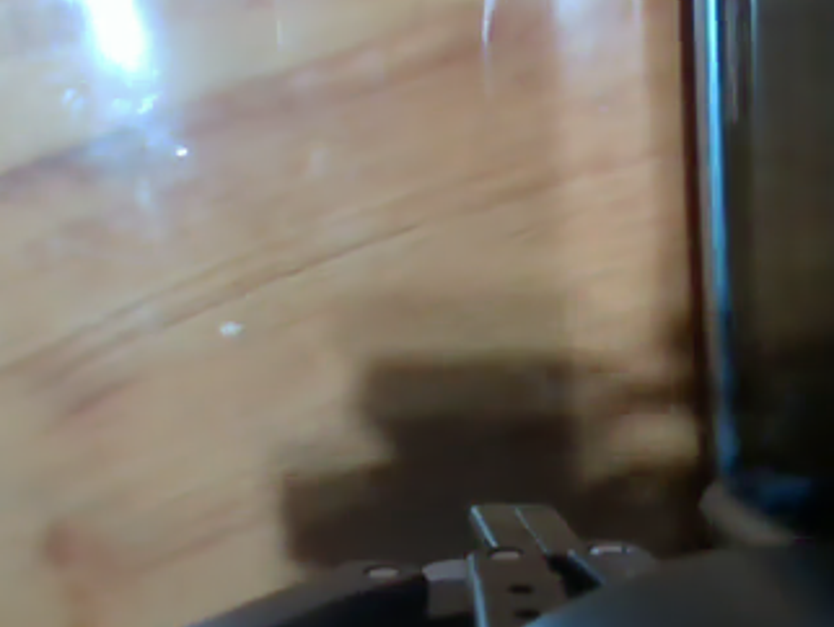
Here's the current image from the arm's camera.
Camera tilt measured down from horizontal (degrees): 77
